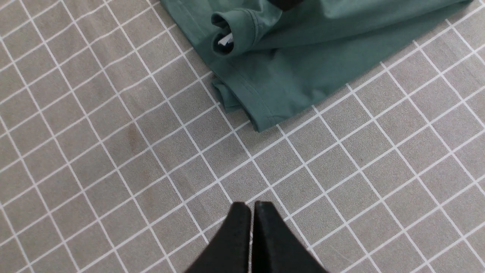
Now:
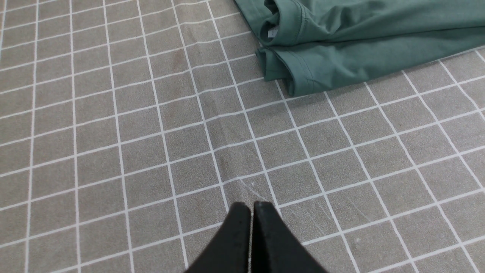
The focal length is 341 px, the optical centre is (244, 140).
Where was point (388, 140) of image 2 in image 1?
[354, 178]
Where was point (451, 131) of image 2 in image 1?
[407, 153]
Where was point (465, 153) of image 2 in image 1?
[422, 173]
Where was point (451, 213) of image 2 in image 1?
[416, 236]
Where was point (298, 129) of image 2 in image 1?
[272, 189]
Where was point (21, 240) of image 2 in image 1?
out of view
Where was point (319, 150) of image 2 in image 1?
[296, 204]
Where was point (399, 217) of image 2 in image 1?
[375, 252]
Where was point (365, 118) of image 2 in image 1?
[330, 159]
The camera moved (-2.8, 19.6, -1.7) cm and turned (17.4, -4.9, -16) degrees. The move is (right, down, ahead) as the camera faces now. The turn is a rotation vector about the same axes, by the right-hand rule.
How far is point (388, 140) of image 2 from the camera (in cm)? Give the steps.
Same point in image 1: (354, 178)
Lens distortion: small
Corrected for the turn = (354, 178) rotated by (-17.4, 4.9, 16) degrees = (368, 331)
Parallax in y = 331 - 140 = 191 px
Pixels from centre = 331 - 140 = 191 px
Depth = (focal length * move down - pixels from centre * move ahead) / parallax = (341 * 19.6 - 191 * (-1.7)) / 191 = (6683.6 - (-324.7)) / 191 = 7008.3 / 191 = 36.7 cm
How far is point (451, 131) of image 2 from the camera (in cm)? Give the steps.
Same point in image 1: (407, 153)
Lens distortion: small
Corrected for the turn = (407, 153) rotated by (-17.4, 4.9, 16) degrees = (433, 320)
Parallax in y = 320 - 131 = 189 px
Pixels from centre = 320 - 140 = 180 px
Depth = (focal length * move down - pixels from centre * move ahead) / parallax = (341 * 19.6 - 180 * (-1.7)) / 189 = (6683.6 - (-306)) / 189 = 6989.6 / 189 = 37.0 cm
